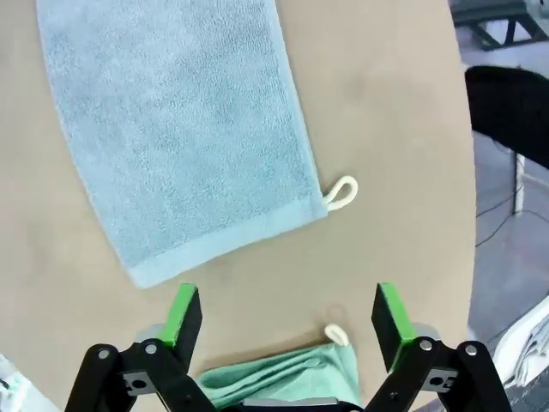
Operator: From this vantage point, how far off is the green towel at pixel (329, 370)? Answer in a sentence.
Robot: The camera sees the green towel at pixel (329, 370) at a depth of 30cm.
